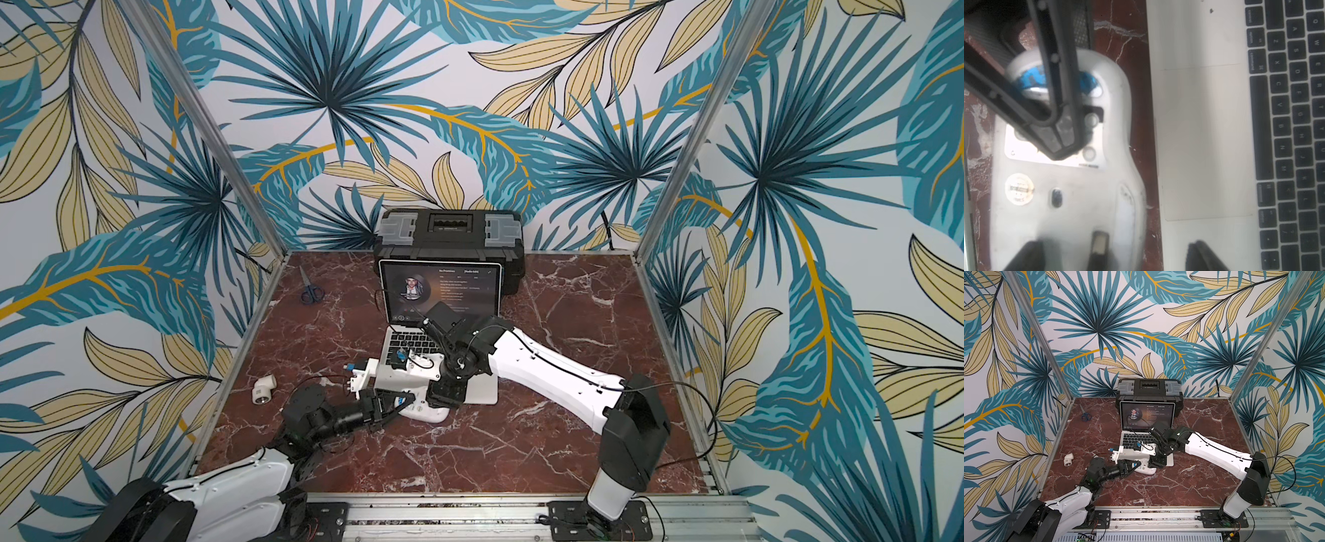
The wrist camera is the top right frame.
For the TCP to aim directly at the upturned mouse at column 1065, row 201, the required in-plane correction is nineteen millimetres left and eighteen millimetres up.
